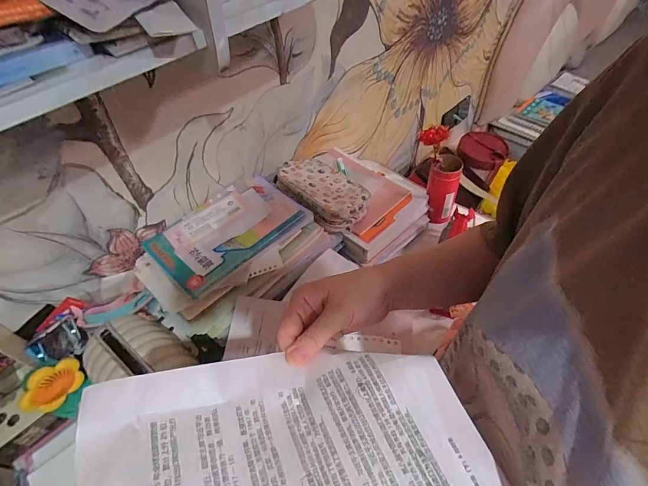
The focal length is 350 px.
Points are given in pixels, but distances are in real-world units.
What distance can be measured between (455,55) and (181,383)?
48.89 inches

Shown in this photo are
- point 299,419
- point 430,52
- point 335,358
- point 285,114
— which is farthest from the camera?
point 430,52

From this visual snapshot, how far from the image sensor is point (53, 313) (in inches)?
24.73

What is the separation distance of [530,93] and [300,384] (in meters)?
1.708

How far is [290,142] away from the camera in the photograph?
80.8 centimetres

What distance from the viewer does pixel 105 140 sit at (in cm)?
54.4

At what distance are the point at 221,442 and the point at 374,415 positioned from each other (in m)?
0.114

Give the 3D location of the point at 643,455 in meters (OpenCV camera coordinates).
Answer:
(0.156, 0.104, 0.172)

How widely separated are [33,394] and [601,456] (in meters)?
0.639

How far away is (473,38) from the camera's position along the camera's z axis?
1.139 metres

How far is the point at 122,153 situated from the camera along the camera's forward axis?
22.46 inches

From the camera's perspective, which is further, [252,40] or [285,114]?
[285,114]

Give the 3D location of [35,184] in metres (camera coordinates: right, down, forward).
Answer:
(-0.415, -0.084, 0.504)

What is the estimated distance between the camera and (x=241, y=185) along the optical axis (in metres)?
0.763

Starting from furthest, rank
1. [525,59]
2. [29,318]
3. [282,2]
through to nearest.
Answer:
1. [525,59]
2. [29,318]
3. [282,2]

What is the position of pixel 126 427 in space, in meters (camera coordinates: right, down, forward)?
(-0.127, 0.119, 0.226)

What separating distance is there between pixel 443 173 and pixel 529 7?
0.993 meters

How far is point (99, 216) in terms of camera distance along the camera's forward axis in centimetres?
59.7

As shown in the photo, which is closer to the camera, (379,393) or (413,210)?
(379,393)

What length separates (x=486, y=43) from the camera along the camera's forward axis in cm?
121.5

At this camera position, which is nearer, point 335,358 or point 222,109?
point 335,358

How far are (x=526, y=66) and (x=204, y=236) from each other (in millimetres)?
1446

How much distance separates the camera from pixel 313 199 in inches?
28.29
